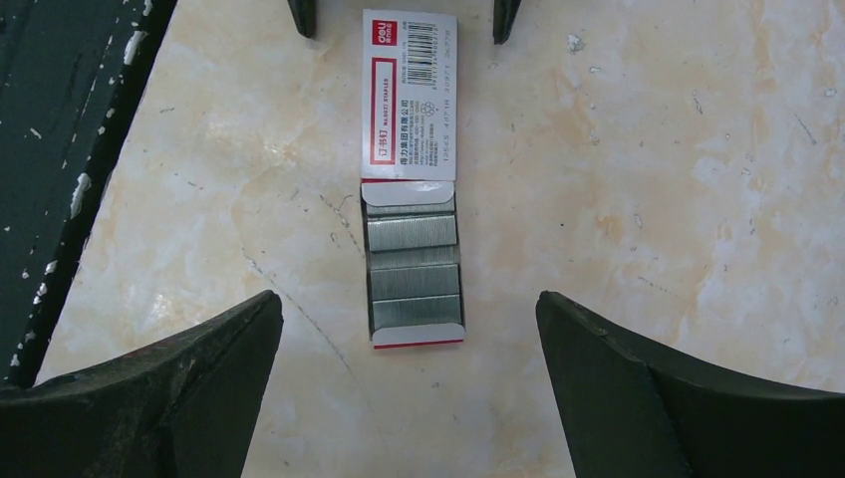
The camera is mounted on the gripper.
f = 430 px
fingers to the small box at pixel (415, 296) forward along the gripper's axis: 0.017m
